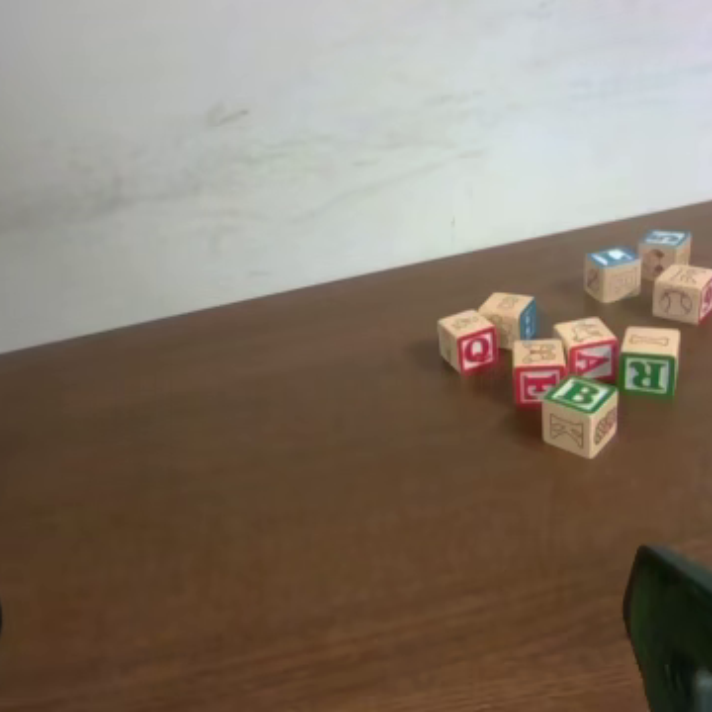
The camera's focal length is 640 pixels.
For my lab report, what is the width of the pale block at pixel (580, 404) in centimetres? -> 4.2
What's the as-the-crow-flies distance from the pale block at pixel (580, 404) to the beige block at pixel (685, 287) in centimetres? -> 15.7
